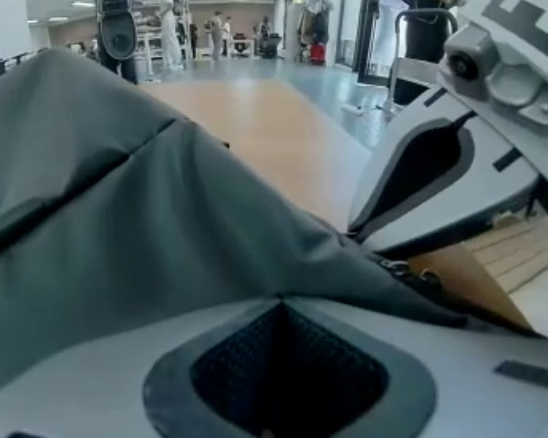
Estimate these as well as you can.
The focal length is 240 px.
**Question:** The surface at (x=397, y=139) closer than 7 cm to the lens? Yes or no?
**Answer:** no

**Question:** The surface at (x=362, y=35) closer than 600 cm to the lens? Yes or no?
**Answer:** yes

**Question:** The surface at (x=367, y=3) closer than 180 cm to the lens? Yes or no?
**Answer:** no

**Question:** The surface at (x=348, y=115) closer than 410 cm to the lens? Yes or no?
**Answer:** yes

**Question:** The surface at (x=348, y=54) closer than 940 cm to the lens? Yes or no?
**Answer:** yes

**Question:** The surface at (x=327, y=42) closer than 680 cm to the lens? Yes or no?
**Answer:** yes

